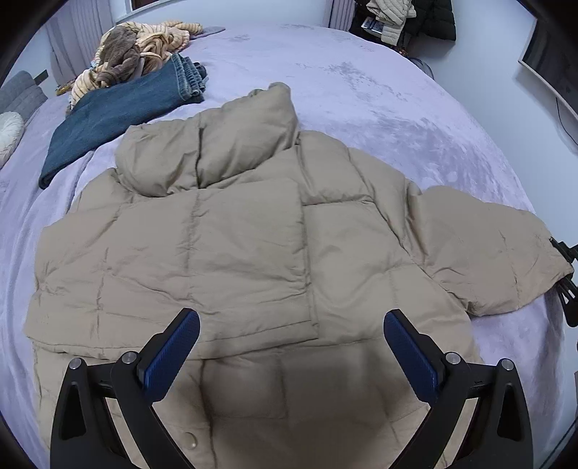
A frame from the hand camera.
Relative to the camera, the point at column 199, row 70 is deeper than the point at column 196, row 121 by 14.8 centimeters.
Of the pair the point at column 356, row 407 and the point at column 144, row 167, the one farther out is the point at column 144, row 167.
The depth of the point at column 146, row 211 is 18.4 centimeters.
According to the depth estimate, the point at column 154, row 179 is 19.5 centimeters from the camera.
